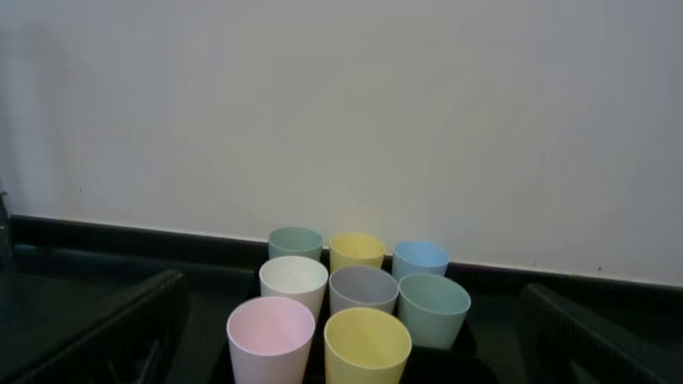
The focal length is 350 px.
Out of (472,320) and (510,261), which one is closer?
(472,320)

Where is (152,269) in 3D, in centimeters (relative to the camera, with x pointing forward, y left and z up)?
(53.2, 28.1, -11.8)

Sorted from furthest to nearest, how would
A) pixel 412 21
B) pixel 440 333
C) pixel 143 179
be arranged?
pixel 143 179, pixel 412 21, pixel 440 333

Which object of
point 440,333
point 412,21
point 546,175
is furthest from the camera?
point 546,175

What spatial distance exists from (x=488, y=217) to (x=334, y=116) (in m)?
0.267

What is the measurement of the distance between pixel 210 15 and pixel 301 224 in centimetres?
31.6

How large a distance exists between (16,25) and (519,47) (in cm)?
68.4

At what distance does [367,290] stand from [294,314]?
0.107 meters

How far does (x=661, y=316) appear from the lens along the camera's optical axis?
1.687ft

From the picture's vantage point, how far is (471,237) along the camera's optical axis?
51.6 cm

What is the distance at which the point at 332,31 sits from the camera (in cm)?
45.1

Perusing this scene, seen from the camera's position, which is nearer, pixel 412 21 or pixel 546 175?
pixel 412 21

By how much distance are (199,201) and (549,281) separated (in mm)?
548

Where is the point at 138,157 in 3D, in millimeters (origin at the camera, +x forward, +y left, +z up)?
(524, 298, 54)

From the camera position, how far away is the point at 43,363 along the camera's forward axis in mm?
53

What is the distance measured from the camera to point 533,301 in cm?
9.0

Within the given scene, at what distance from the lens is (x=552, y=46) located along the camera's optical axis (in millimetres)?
442

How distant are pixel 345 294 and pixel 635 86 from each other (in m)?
0.464

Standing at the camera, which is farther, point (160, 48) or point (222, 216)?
point (222, 216)

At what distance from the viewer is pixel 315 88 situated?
18.58 inches

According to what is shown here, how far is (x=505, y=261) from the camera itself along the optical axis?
0.524 m

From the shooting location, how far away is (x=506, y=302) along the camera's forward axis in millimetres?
522

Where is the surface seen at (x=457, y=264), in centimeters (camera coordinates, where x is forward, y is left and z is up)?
(52.7, -18.8, -10.8)
